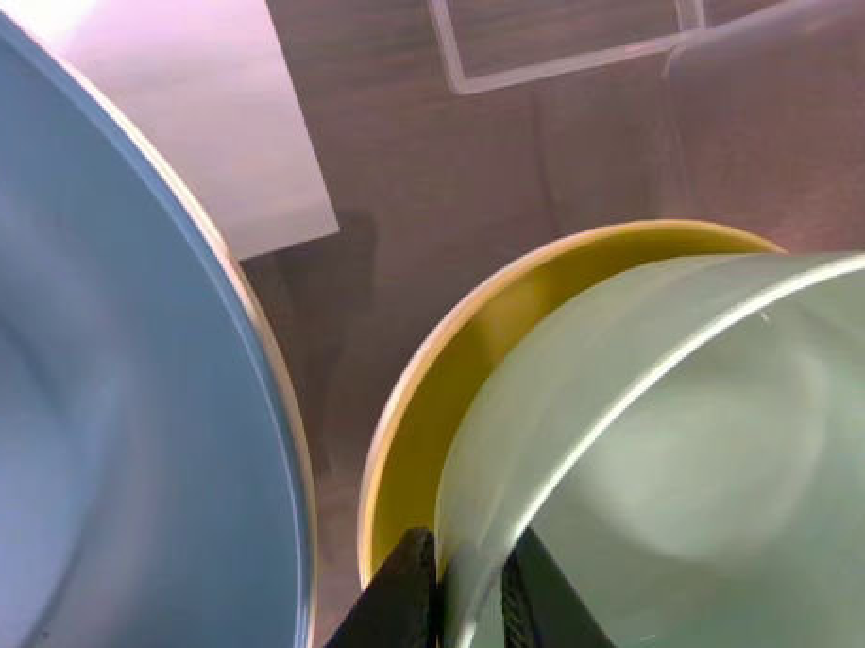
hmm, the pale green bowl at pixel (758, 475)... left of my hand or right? Right.
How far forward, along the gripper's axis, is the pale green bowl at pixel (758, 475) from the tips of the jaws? 4.4cm.
